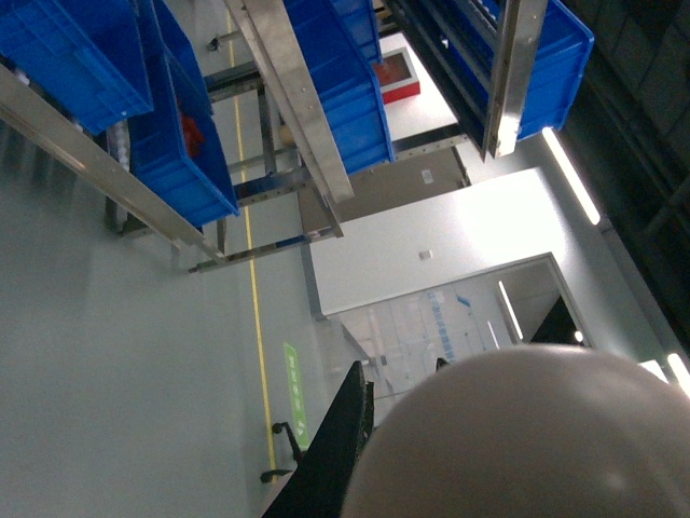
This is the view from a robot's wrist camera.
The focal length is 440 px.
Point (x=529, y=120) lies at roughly 133.3 centimetres from the camera.
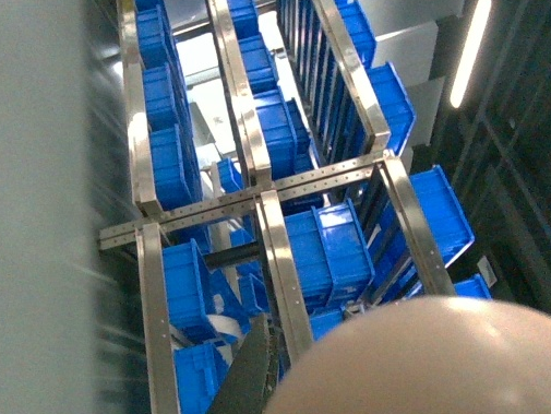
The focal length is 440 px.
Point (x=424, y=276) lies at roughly 164.1 centimetres from the camera.
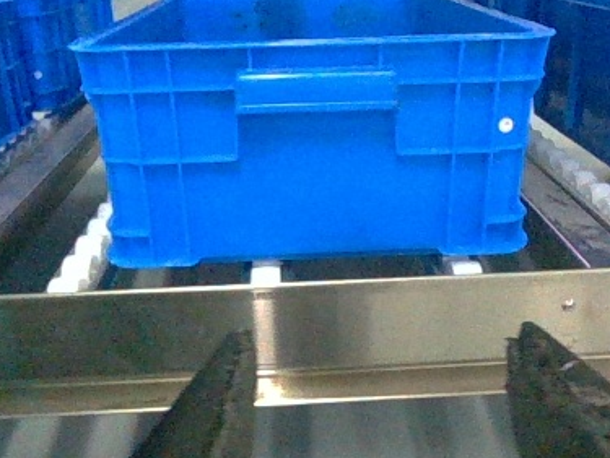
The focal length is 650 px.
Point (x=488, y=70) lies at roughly 42.0 centimetres from the camera.
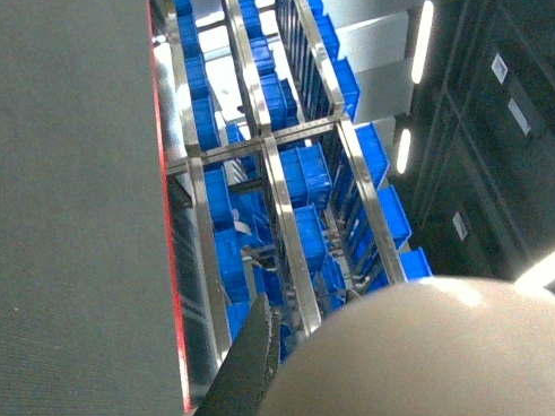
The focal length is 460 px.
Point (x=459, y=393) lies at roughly 6.4 centimetres from the camera.
